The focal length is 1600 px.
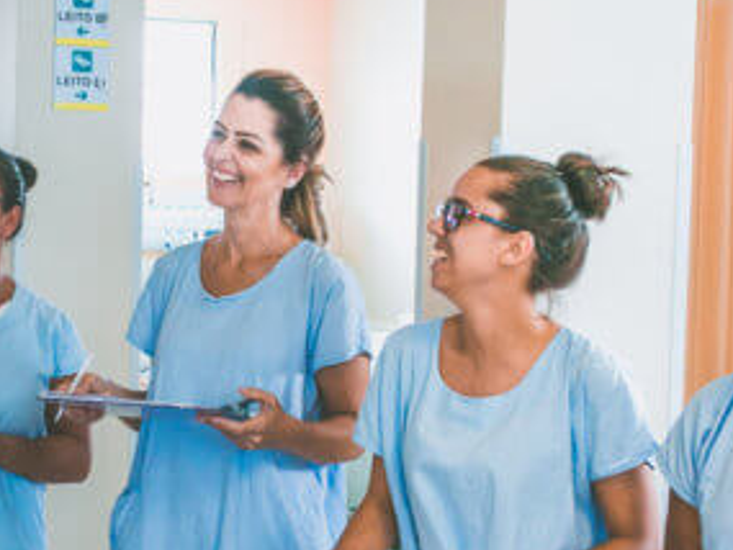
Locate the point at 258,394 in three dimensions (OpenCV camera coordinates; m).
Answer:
(-0.18, 0.20, 2.63)

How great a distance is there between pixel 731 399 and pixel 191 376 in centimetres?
99

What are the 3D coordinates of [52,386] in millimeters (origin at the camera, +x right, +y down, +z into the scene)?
(-583, 208, 2938)

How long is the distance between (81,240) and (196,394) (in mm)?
1602

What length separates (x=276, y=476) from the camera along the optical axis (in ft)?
9.00

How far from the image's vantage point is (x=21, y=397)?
2.89m

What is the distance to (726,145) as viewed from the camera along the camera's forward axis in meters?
5.64

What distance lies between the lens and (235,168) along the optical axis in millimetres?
2804

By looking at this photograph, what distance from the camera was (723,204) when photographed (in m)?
5.66

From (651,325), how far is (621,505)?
0.79 meters

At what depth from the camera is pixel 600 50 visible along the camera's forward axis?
2920mm

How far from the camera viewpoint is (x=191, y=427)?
2.77 m

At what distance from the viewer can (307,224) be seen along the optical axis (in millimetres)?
2921

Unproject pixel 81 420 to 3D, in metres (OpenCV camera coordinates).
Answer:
(-0.53, 0.27, 2.91)

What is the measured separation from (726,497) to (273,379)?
902 mm

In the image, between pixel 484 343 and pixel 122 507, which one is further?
pixel 122 507

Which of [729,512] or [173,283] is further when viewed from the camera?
[173,283]

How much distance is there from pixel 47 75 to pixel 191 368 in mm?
1702

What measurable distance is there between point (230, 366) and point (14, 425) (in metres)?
0.44

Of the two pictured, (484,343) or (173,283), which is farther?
(173,283)

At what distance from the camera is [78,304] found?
4280 mm
